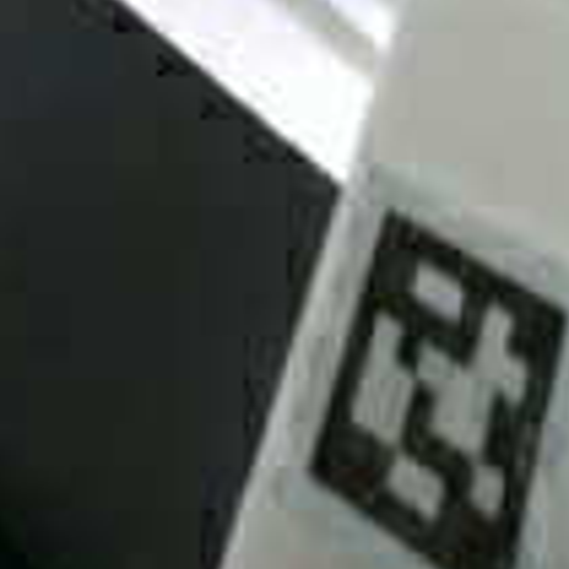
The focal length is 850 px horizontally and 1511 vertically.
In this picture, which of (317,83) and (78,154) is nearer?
(317,83)

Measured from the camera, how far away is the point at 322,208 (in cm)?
24.0

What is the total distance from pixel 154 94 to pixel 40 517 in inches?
7.79

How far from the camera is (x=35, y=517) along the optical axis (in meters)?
0.402

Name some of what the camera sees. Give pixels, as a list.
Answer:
- leg [441, 392]

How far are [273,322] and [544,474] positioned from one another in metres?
0.199

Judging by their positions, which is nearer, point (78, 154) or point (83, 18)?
point (83, 18)

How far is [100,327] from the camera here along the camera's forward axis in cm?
30.7

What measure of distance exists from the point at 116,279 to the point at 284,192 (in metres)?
0.075

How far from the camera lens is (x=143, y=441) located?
33.4 cm

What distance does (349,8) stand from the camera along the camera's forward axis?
0.165 m

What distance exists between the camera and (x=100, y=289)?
296 millimetres

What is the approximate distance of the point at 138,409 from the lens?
1.066 ft

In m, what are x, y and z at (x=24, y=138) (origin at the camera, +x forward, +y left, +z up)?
(0.271, 0.082, 0.026)

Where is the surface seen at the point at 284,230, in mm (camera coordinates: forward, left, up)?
(249, 0, 9)

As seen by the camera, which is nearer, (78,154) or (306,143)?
(306,143)

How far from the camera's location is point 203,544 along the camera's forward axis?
1.174ft

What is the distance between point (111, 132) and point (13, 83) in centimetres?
3.2
